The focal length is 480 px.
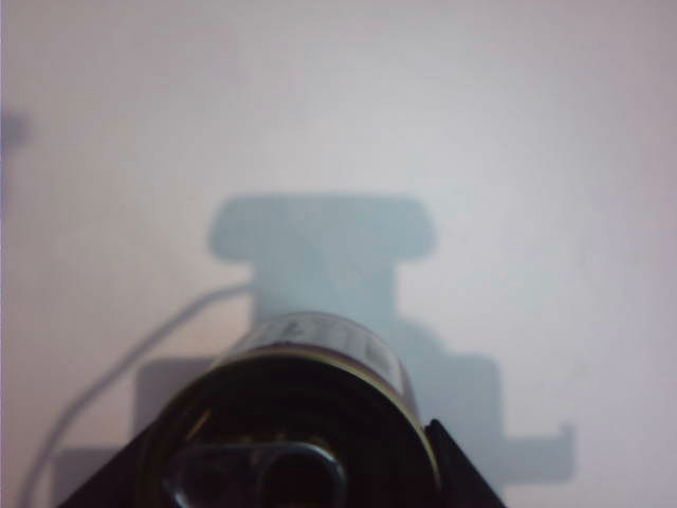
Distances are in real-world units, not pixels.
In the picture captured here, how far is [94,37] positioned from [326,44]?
9.3 centimetres

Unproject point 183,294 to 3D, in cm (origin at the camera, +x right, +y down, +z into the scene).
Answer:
(-6.1, 1.6, 18.2)

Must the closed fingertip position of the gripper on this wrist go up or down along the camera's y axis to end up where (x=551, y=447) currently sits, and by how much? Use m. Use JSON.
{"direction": "down", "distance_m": 0.036}

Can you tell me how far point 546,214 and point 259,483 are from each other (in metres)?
0.16

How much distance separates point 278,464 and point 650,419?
0.540 feet

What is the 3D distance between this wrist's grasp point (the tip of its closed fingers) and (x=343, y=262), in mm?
97

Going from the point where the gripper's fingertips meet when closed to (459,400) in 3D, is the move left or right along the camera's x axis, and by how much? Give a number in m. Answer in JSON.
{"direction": "right", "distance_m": 0.052}

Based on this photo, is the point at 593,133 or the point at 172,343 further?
the point at 593,133

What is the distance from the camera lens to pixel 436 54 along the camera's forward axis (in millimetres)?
201

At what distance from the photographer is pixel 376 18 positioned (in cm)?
20.2

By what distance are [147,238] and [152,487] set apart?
0.384ft

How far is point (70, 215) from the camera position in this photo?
7.24 inches

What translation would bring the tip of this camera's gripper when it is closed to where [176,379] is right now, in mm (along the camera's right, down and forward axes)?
(-53, 9, 82)

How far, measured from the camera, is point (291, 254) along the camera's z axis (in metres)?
0.19

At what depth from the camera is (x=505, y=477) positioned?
179 millimetres

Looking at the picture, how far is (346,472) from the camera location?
0.09 meters

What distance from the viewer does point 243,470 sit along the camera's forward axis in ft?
0.28

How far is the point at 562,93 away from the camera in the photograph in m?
0.20

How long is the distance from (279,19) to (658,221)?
17.5cm

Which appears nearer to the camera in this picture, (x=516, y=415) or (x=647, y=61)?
(x=516, y=415)

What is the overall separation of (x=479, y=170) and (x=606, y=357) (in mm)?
87

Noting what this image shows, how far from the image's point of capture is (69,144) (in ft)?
0.61

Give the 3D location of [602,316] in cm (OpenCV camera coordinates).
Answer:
(10.1, 2.5, 18.9)

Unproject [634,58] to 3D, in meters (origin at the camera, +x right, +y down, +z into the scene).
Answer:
(0.124, -0.083, 0.206)

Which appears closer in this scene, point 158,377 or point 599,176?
point 158,377
